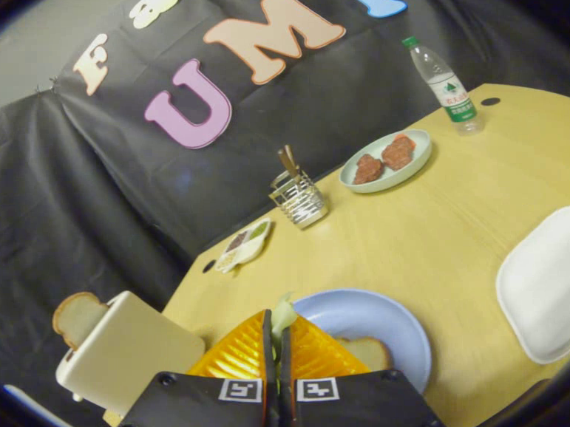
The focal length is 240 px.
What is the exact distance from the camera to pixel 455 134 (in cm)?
40.3

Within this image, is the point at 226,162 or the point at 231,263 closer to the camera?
the point at 231,263

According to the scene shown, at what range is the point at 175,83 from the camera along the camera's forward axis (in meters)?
0.719

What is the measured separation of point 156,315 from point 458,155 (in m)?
0.570

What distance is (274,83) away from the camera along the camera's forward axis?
68.9 cm

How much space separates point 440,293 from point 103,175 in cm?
119.5

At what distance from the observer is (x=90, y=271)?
2.144ft

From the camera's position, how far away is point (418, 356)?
5.04 inches

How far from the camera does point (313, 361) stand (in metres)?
0.087

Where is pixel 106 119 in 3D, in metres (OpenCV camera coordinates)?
(-0.819, -0.508, 0.809)

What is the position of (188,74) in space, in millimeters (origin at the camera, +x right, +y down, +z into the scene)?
(-346, -584, 697)

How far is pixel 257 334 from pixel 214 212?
88.8 centimetres

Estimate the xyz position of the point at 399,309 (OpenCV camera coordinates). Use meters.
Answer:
(0.096, 0.091, 0.172)

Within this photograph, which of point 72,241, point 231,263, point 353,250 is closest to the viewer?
point 353,250

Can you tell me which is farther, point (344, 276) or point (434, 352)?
point (344, 276)

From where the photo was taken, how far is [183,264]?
3.272ft

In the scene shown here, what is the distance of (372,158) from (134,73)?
3.269 ft

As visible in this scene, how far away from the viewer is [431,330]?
0.518 feet

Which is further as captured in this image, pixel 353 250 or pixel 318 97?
pixel 318 97

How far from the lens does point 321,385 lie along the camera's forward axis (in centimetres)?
6.3

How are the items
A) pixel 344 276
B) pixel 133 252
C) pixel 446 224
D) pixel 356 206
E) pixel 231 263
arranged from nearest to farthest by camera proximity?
pixel 446 224
pixel 344 276
pixel 356 206
pixel 231 263
pixel 133 252

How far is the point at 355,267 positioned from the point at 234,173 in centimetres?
67.8

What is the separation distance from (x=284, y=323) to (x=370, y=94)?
79.5 centimetres
